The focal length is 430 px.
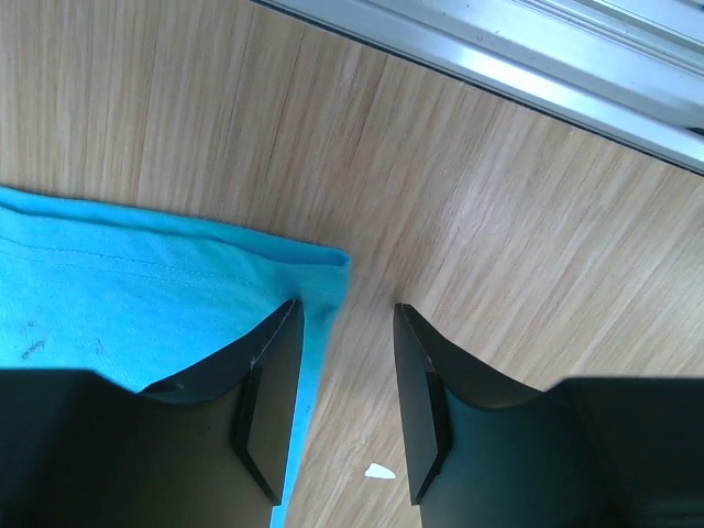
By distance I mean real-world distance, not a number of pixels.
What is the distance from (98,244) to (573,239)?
0.162 metres

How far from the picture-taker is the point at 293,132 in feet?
0.428

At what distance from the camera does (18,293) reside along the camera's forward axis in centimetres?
15.9

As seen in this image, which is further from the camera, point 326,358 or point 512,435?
point 326,358

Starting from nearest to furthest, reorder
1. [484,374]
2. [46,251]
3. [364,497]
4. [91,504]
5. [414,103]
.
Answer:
1. [91,504]
2. [484,374]
3. [414,103]
4. [46,251]
5. [364,497]

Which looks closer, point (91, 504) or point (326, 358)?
point (91, 504)

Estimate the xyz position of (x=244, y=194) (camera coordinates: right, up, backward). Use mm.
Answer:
(-35, 22, -139)

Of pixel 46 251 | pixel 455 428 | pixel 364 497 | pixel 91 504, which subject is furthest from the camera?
pixel 364 497

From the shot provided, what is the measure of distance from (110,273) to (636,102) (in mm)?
179

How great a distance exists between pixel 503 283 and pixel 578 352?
0.043 metres

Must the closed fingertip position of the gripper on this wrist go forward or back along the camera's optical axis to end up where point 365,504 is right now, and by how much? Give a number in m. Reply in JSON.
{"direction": "forward", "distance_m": 0.053}

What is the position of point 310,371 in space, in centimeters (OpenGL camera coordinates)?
(-1.7, -4.2, -16.8)

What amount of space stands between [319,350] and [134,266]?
7.3cm

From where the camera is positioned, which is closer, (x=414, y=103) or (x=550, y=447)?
(x=550, y=447)

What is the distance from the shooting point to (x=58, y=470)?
34mm

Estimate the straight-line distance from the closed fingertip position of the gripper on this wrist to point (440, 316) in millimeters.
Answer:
35

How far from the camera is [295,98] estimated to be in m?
0.126

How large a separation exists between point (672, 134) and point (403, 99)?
0.265 feet

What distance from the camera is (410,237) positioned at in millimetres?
144

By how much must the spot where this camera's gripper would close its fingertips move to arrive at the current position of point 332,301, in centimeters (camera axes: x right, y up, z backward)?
(-0.5, 0.4, -0.5)

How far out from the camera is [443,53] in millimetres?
120

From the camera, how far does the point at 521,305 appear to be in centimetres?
15.3

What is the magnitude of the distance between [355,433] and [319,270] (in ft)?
0.260

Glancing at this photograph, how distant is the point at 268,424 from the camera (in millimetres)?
95

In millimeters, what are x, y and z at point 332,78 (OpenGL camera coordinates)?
(-6, 53, -124)

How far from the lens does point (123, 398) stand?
0.041 meters

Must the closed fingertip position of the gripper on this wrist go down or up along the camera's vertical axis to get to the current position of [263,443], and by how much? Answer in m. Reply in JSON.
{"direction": "down", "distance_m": 0.019}
